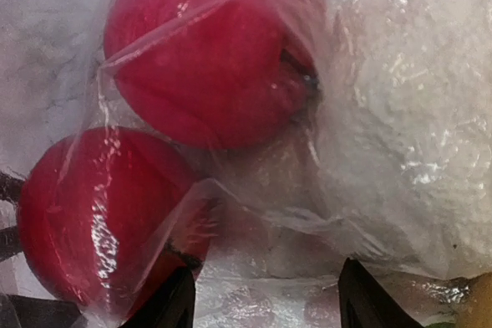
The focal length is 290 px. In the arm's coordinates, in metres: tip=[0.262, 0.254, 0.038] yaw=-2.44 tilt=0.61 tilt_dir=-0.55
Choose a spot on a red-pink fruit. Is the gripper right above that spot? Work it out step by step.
Red-pink fruit: at (209, 14)
Where the gripper would land: (280, 254)
Error right in the image ≈ -0.010 m
Error up in the image ≈ 0.083 m
Image right, in the arm's axes = (cos(yaw), sin(yaw)) = (cos(-2.44), sin(-2.44)) = (-0.764, -0.645)
Image up, in the arm's axes = (-sin(yaw), cos(yaw)) = (0.645, -0.764)
Move = error right × image right + error up × image up = -0.010 × (-0.764, -0.645) + 0.083 × (0.645, -0.764) = (0.061, -0.057) m
Goal = tip + move = (0.262, 0.254) + (0.061, -0.057) = (0.323, 0.197) m
Distance to move = √(0.061² + (-0.057)²) = 0.083 m
Lined up (within 0.02 m)? 0.083 ≥ 0.02, so no
